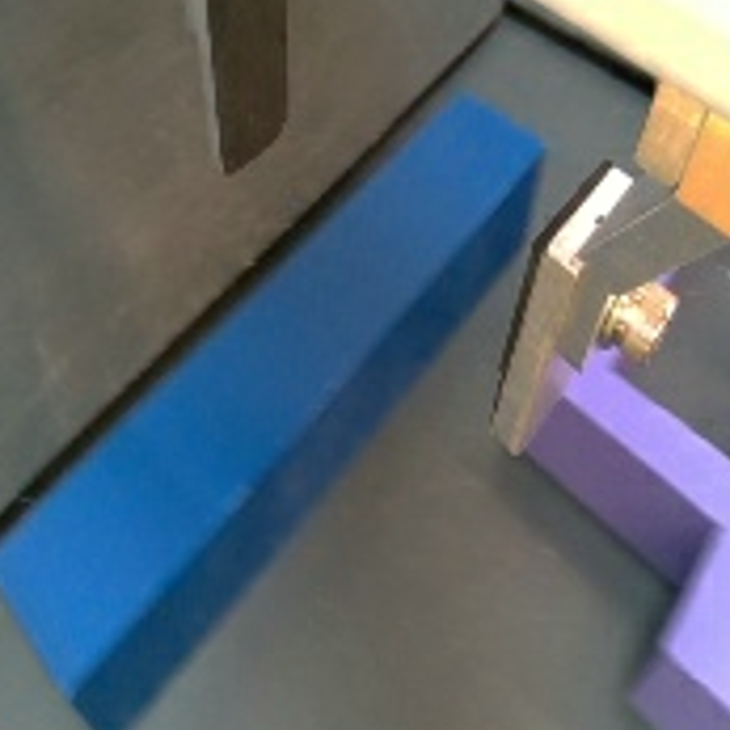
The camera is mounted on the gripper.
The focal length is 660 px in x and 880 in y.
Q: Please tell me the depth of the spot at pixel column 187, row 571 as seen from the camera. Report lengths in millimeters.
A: 163 mm
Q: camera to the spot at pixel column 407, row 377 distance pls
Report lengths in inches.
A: 8.8 in
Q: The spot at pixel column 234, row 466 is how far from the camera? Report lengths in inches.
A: 6.8 in
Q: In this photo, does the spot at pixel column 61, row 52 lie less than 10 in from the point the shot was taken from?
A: Yes
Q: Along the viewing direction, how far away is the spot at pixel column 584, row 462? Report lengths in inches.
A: 8.0 in
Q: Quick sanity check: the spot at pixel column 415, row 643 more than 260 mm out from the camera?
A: No
